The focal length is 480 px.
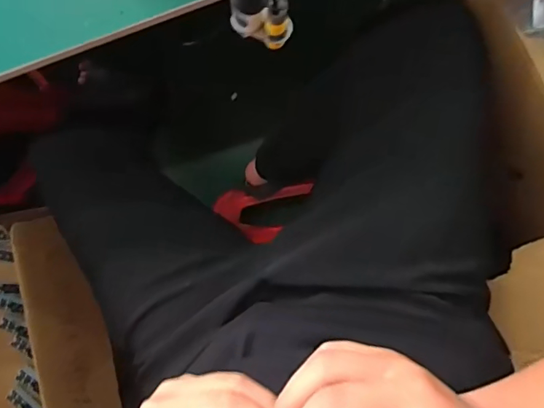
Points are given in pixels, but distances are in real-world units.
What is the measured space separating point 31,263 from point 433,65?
0.73 metres

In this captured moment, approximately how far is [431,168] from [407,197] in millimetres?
46

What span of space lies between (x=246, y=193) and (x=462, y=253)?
1.904 ft

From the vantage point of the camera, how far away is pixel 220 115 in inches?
46.80

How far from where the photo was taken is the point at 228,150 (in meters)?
1.23

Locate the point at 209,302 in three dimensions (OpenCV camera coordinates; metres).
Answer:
(-0.078, 0.117, 0.581)

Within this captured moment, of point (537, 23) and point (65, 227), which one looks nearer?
point (65, 227)

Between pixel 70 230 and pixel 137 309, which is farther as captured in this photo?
pixel 70 230

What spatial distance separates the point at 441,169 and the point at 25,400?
944mm

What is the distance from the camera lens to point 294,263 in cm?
57.2

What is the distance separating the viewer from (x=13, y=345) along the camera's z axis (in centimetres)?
97.4

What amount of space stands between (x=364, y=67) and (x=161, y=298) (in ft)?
1.25

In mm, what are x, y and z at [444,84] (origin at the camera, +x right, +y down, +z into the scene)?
(202, -144, 594)

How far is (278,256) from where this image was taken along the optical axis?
58.0 cm

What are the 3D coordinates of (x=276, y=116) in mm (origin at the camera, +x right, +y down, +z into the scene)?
(7, -220, 1200)

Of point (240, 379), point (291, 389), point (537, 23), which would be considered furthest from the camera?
point (537, 23)

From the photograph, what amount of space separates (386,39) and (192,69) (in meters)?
0.62

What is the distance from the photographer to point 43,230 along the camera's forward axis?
86.9 cm

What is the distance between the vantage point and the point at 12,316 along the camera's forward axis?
0.98m

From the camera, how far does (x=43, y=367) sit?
0.84 metres

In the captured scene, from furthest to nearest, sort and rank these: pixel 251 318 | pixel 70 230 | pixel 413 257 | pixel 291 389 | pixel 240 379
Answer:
pixel 70 230, pixel 413 257, pixel 251 318, pixel 240 379, pixel 291 389

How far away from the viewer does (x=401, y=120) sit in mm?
599
